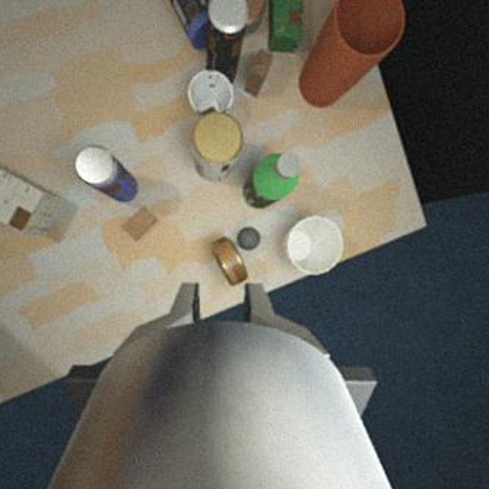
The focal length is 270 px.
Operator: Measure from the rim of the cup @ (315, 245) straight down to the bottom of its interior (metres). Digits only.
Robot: 0.080
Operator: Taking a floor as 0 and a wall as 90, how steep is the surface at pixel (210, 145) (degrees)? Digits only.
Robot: 0
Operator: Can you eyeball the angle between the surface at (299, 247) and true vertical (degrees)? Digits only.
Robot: 90
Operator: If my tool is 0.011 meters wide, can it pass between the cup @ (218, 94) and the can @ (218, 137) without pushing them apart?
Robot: Yes
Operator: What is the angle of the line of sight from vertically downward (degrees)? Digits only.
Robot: 10
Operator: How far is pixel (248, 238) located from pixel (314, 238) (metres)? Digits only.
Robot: 0.133
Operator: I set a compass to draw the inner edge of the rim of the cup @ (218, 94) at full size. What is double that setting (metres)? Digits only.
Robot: 0.066
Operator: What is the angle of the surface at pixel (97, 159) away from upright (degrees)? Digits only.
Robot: 90
